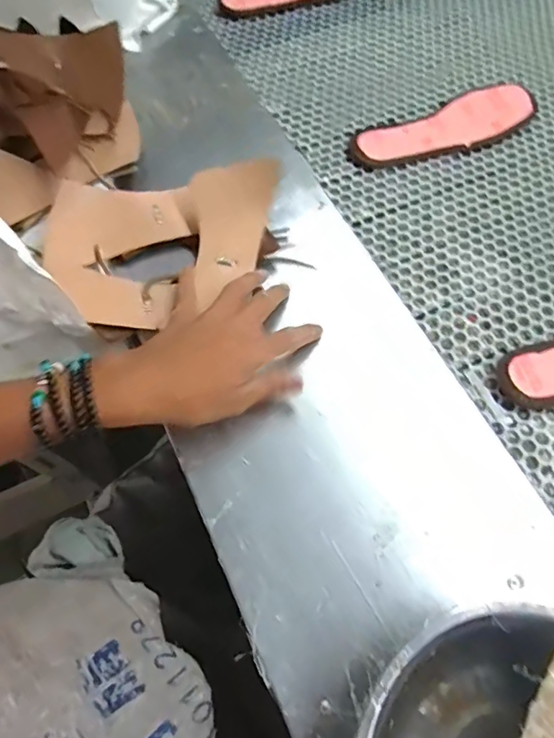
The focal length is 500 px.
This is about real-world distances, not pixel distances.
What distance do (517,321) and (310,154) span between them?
30.5cm

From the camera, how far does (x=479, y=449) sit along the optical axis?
1.407 ft

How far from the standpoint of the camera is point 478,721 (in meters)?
0.322

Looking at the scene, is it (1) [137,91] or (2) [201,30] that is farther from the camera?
(2) [201,30]

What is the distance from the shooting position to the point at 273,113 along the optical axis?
0.620m

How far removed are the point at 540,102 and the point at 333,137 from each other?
0.273 meters

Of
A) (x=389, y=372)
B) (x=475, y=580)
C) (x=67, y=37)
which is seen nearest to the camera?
(x=475, y=580)

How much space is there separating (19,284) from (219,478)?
21.0cm

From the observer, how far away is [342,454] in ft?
1.347

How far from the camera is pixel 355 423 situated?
16.79 inches

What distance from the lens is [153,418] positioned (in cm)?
35.1

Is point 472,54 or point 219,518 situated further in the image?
point 472,54

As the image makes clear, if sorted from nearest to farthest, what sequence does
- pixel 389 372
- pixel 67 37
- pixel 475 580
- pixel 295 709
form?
pixel 295 709, pixel 475 580, pixel 389 372, pixel 67 37

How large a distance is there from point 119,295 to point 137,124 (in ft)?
0.733

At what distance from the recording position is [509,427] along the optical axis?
44.6 centimetres

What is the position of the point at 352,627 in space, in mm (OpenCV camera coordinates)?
(53, 183, 355)

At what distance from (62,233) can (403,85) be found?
476 millimetres

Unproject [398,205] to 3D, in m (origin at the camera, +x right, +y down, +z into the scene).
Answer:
(0.136, -0.183, 0.562)

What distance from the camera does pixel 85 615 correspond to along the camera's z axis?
1.286ft

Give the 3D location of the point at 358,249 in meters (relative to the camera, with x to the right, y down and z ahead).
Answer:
(0.085, -0.124, 0.520)

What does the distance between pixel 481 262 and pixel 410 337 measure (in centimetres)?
12.8

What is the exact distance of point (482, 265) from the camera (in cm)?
52.5

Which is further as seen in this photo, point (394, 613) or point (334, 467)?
point (334, 467)
